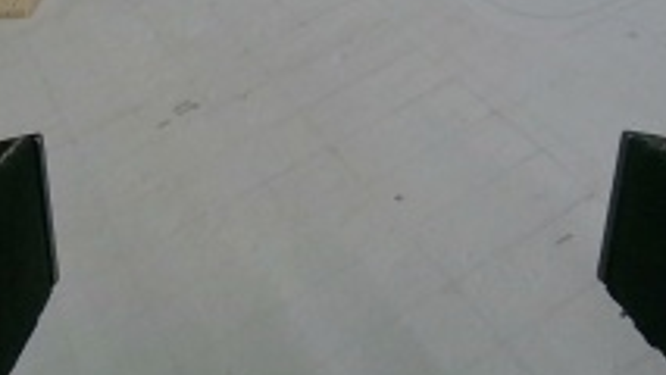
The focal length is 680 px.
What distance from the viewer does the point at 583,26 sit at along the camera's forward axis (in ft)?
0.766

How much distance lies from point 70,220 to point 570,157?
0.151 meters

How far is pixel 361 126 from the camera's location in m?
0.217

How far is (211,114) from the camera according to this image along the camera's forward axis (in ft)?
0.752

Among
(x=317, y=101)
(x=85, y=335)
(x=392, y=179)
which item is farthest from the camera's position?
(x=317, y=101)

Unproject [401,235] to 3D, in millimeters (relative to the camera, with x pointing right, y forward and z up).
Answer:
(18, 191, -13)

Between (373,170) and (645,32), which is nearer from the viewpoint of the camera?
(373,170)

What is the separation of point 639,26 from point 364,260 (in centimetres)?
12.4

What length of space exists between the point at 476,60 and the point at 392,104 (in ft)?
0.109

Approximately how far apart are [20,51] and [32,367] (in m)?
0.145

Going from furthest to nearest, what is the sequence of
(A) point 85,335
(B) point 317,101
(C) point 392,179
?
(B) point 317,101 > (C) point 392,179 > (A) point 85,335

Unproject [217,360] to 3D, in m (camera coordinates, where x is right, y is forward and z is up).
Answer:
(-0.030, 0.174, -0.044)

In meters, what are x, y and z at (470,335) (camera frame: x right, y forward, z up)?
(0.032, 0.171, -0.036)

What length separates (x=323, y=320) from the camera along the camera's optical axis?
178 mm

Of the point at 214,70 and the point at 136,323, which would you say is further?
the point at 214,70

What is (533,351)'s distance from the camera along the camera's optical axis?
0.549 ft

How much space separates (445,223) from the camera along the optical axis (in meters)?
0.192

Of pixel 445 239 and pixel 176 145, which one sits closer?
pixel 445 239

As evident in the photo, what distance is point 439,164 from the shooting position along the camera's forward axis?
8.06 inches

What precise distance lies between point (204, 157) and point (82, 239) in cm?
4.6

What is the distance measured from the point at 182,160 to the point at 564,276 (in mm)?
117

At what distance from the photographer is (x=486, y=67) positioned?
0.745ft

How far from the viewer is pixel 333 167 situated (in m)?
0.209
